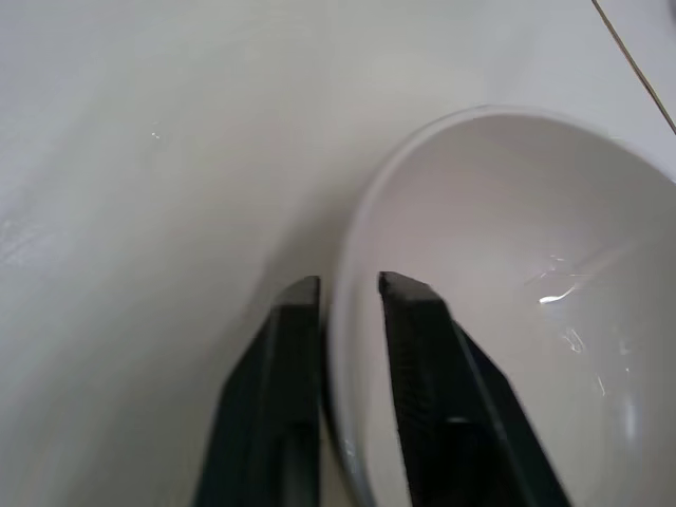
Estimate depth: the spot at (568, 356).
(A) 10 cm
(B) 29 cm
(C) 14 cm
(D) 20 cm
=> (C) 14 cm
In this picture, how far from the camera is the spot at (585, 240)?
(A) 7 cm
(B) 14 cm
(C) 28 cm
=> (B) 14 cm
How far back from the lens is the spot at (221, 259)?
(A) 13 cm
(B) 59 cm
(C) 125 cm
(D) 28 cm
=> (A) 13 cm
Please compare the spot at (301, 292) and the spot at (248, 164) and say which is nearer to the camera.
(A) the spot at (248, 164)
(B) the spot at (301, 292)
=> (B) the spot at (301, 292)
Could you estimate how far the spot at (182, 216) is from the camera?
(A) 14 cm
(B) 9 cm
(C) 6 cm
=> (A) 14 cm
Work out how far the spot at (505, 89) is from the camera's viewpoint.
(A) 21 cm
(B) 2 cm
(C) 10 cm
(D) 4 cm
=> (A) 21 cm
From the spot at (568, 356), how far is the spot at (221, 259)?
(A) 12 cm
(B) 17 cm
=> (A) 12 cm
